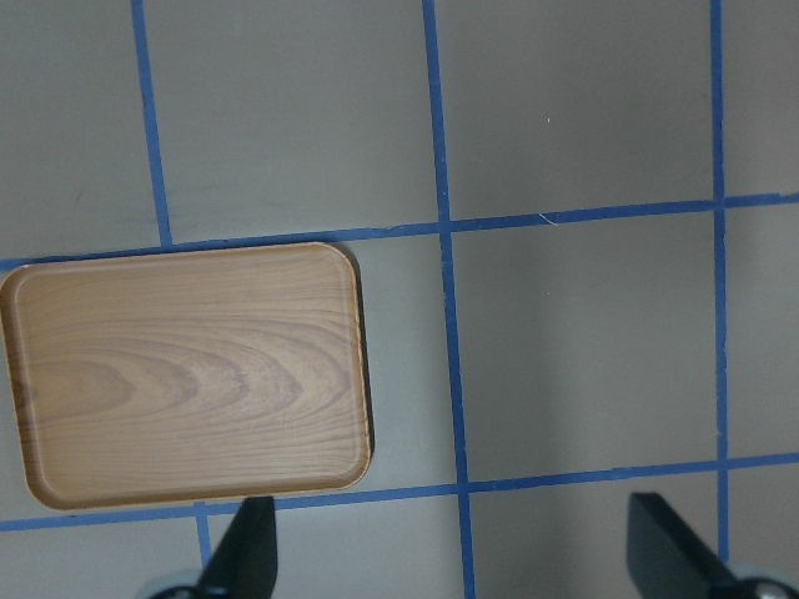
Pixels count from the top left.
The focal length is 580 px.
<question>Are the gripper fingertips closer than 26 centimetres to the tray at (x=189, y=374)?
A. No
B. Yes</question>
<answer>A</answer>
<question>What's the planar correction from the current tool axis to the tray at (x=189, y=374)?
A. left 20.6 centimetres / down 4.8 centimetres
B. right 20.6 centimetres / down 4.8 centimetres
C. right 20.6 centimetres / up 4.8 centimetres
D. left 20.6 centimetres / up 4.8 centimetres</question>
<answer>A</answer>
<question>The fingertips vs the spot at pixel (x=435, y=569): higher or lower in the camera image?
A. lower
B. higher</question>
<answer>B</answer>
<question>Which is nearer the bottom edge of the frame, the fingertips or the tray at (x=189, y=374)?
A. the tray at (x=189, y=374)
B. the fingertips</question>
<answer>B</answer>
